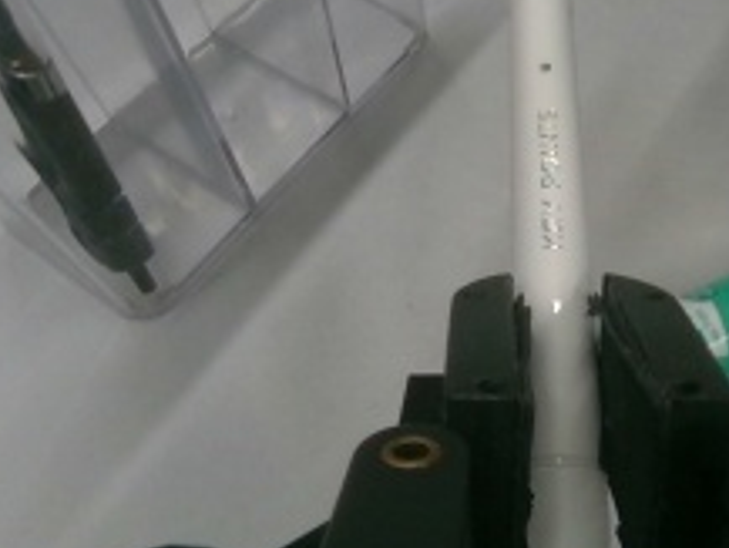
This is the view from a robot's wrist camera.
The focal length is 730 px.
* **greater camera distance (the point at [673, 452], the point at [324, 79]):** point at [324, 79]
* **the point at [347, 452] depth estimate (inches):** 7
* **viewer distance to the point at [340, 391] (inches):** 7
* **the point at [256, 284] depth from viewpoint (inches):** 8
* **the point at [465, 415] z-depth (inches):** 3
